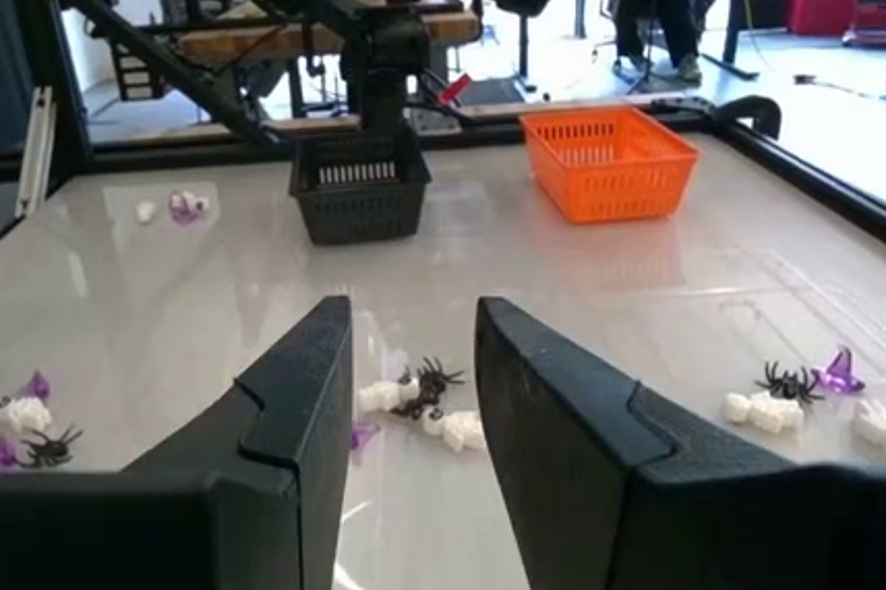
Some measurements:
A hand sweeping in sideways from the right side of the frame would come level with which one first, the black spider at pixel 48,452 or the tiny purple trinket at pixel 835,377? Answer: the tiny purple trinket
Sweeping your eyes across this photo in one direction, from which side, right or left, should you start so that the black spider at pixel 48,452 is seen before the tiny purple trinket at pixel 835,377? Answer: left
